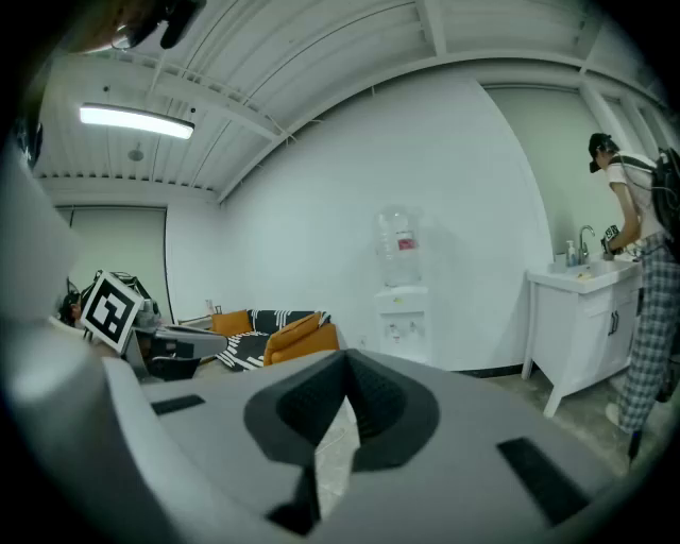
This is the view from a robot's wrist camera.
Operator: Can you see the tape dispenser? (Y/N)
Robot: N.
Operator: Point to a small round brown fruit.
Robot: This photo doesn't show any small round brown fruit.
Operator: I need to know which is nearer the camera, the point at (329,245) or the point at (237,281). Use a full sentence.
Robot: Of the point at (237,281) and the point at (329,245), the one nearer the lens is the point at (329,245).
